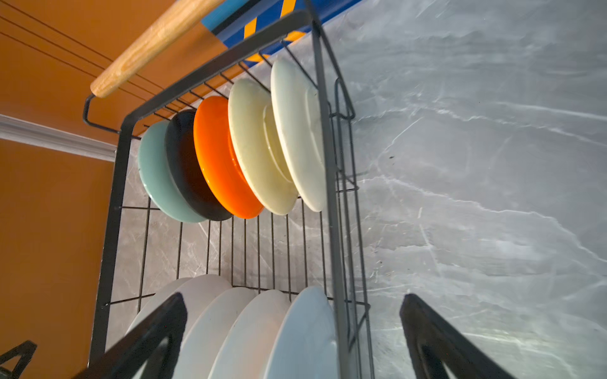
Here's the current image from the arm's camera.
Taking min over x of the image's centre point and the wooden handle located at (121, 73), which would be picked, the centre or the object?
The object.
Would moving the gripper left in the camera's view bring it closer to the wooden handle located at (121, 73)?
Yes.
